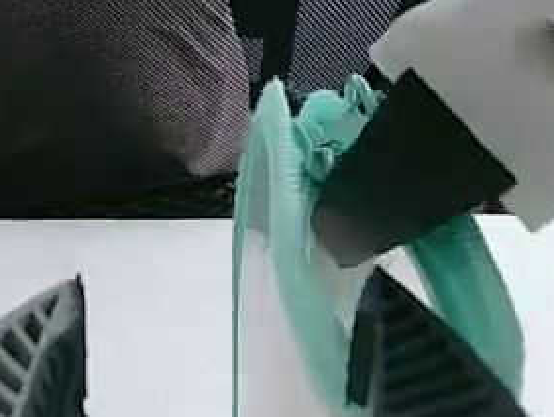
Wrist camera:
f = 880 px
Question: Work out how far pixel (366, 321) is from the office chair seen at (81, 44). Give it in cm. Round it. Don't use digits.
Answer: sixty-six centimetres

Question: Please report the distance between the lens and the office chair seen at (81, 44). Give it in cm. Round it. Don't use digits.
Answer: seventy-three centimetres

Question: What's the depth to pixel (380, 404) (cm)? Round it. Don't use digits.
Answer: ten centimetres

